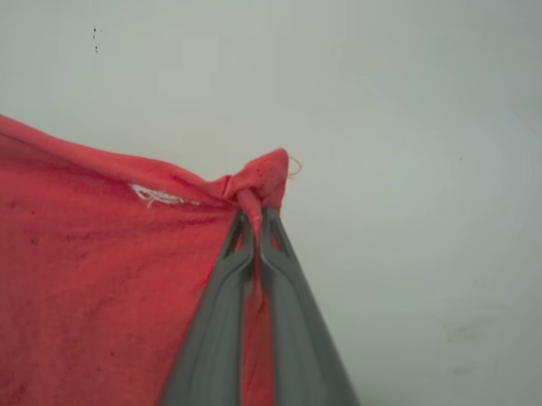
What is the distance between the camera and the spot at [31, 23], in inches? 15.5 inches
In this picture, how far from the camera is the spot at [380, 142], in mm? 394 millimeters
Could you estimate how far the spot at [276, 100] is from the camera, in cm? 39.7 centimeters
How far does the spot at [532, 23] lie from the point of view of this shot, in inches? 14.8 inches
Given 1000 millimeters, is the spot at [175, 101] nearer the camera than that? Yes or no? Yes
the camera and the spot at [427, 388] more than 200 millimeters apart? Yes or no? Yes
